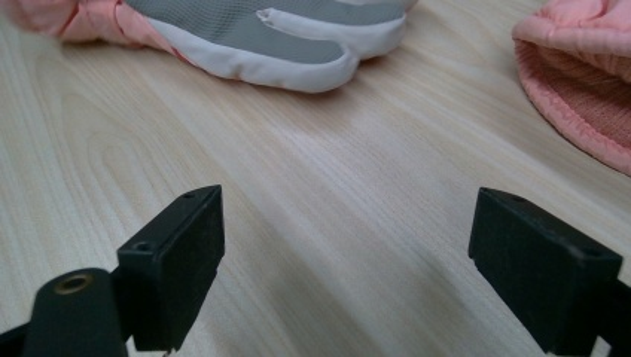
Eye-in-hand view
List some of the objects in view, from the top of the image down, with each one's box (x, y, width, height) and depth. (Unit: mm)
pink fabric hat: [513, 0, 118, 176], 128 mm
pink and gray glove: [0, 0, 415, 92], 147 mm

